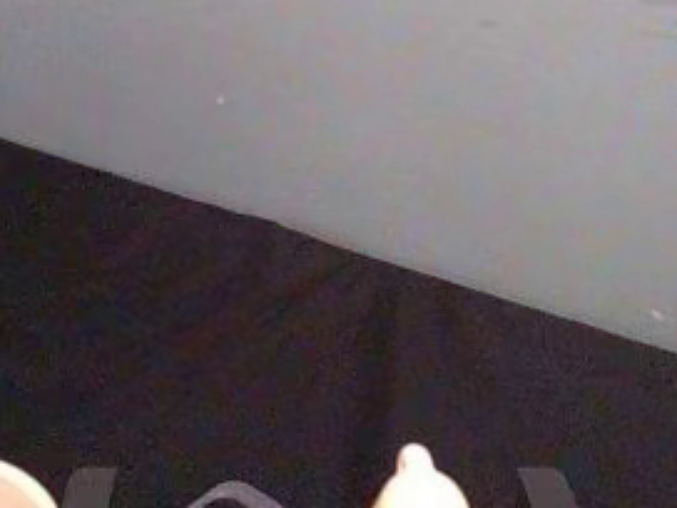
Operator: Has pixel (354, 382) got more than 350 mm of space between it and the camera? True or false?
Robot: true
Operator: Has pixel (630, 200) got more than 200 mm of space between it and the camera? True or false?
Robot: true
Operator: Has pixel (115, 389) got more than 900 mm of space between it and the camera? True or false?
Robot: false
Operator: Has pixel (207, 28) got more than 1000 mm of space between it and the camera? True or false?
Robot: false
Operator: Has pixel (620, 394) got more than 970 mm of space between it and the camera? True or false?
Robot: false
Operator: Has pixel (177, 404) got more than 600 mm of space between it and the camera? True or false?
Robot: false
